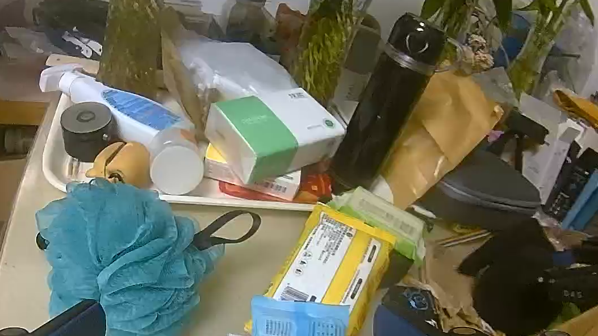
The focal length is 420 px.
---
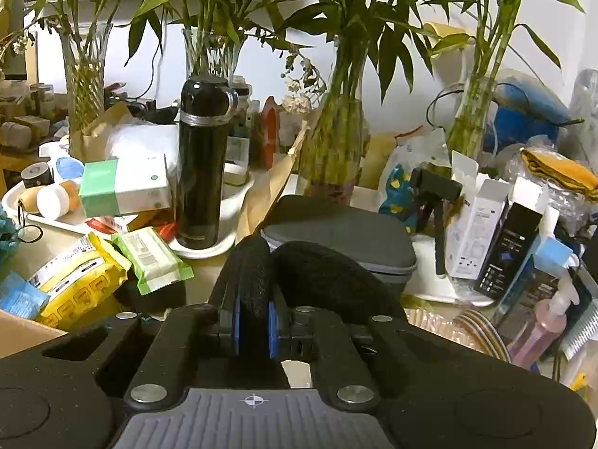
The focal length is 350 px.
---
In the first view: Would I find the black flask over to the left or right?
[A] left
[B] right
[B]
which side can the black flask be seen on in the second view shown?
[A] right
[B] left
[B]
